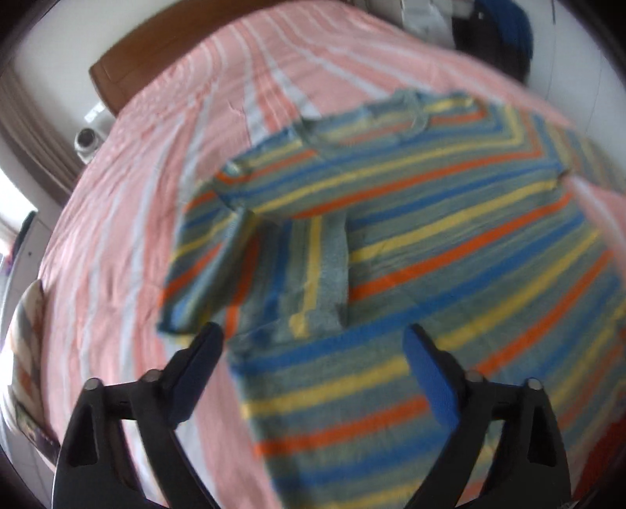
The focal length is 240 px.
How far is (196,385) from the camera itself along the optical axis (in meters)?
0.073

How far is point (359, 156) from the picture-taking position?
21.7 centimetres

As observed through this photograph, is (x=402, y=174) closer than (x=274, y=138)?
Yes

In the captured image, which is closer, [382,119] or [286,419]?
[286,419]

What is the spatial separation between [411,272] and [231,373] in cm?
13.5

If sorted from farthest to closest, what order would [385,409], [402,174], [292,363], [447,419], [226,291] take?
1. [402,174]
2. [226,291]
3. [292,363]
4. [385,409]
5. [447,419]

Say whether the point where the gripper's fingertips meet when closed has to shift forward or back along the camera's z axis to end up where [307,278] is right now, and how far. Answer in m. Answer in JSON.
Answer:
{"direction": "forward", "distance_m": 0.029}

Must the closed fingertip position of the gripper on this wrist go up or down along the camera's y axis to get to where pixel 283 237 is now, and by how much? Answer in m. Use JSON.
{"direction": "up", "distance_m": 0.051}

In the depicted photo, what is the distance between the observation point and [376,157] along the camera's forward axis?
21.1 cm

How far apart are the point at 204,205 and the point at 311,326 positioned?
163 mm

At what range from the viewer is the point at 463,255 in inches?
5.46

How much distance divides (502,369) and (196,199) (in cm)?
29.3

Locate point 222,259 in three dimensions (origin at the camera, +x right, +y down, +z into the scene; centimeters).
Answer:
(-6.5, 0.0, 16.9)

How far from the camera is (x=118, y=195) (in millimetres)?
342

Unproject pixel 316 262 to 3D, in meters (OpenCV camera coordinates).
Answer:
(0.004, 0.003, 0.164)

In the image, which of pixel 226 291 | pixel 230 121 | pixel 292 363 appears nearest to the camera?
pixel 292 363

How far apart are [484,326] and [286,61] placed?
746 millimetres

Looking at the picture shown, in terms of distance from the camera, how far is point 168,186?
28.3 centimetres

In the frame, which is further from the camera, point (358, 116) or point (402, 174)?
point (358, 116)

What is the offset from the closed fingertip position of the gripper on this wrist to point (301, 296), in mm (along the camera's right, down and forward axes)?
(-6, -10, 23)

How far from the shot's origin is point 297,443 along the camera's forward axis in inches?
4.30

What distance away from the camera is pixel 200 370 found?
0.079 metres

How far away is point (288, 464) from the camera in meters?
0.104

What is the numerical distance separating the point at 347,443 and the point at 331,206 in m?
0.168

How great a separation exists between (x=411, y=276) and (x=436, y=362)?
0.077 m

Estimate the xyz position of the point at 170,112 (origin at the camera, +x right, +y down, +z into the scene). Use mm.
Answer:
(-437, -455, 552)

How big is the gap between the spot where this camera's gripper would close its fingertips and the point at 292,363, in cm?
3.1
